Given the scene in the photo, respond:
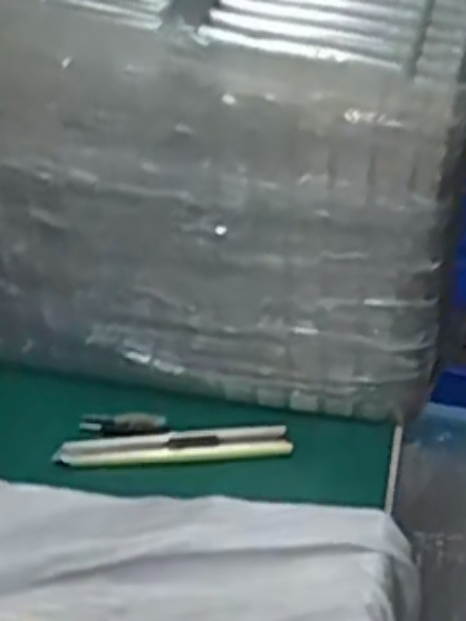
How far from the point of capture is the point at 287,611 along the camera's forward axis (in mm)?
475

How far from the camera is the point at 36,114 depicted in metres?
0.513

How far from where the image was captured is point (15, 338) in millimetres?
603

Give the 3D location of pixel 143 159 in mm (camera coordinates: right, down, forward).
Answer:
(-44, -74, 513)

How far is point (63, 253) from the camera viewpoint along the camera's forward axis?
0.557 metres

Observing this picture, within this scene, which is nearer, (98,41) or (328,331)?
(98,41)

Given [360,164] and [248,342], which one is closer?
[360,164]

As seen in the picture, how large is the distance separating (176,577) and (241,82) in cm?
23.8

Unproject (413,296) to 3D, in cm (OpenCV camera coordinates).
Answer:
(9.4, -0.7, 52.1)

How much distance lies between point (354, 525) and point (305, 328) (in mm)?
109

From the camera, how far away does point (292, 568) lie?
491mm

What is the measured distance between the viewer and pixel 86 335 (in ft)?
1.923

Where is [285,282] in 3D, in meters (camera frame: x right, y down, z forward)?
(0.028, -0.015, 0.533)

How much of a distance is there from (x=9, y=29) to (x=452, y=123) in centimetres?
21.1

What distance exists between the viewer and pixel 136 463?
0.556m

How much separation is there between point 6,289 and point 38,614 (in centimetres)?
19.1

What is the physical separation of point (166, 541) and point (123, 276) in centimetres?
14.6

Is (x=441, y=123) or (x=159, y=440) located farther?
(x=159, y=440)

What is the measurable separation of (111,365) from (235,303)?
0.307 feet

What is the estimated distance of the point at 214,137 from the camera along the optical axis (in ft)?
1.635

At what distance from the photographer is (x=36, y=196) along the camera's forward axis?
54.0 centimetres
